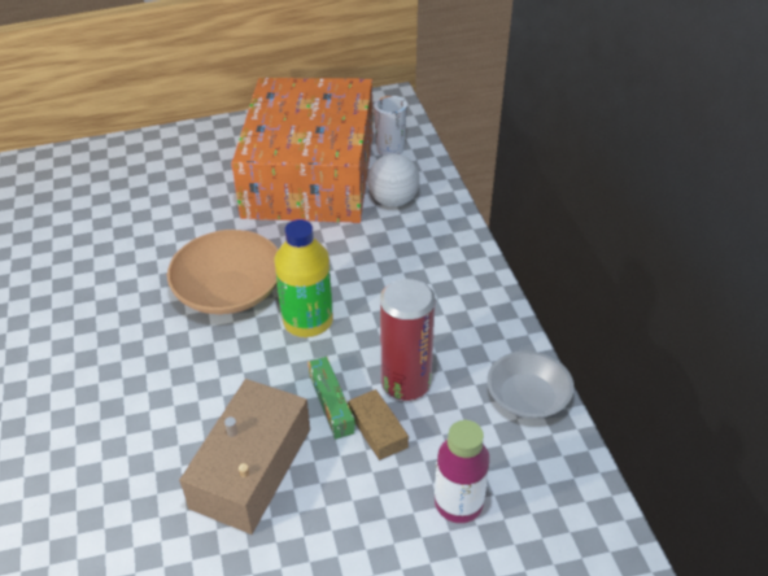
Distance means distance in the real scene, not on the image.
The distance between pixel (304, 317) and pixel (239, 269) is 14.3 centimetres.
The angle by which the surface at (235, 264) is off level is 29 deg.
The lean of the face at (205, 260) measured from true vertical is 53 deg.
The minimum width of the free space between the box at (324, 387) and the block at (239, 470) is 1.9 centimetres.
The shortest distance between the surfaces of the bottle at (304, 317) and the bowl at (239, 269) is 1.2 centimetres.
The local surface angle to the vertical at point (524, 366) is 36 deg.
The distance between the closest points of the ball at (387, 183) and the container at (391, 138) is 6.0 centimetres.
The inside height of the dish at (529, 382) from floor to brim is 1.9 centimetres.
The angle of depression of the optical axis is 45 deg.
